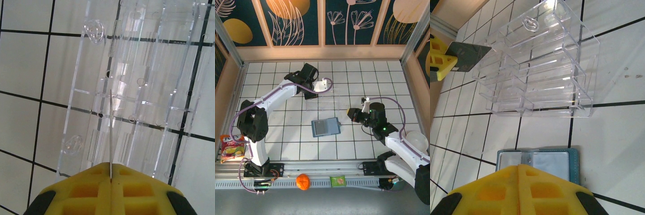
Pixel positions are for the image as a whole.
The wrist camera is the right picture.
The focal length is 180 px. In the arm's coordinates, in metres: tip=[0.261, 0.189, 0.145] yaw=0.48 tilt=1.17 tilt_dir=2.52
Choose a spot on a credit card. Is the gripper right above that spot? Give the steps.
Credit card: pixel (468, 57)
Where the gripper would land: (617, 187)
Error right in the picture ≈ -0.105 m
Error up in the picture ≈ 0.169 m
Picture right, in the arm's axes = (cos(yaw), sin(yaw)) = (cos(0.48), sin(0.48)) = (0.887, 0.462)
Picture up, in the arm's axes = (-sin(yaw), cos(yaw)) = (-0.462, 0.887)
Move = error right * picture right + error up * picture up = -0.105 * (0.887, 0.462) + 0.169 * (-0.462, 0.887) = (-0.171, 0.101) m
Goal = tip + move = (0.261, 0.189) + (-0.171, 0.101) = (0.090, 0.290) m
Distance to move = sqrt((-0.171)^2 + 0.101^2) = 0.199 m
Lined up (within 0.02 m)? 0.199 >= 0.02, so no
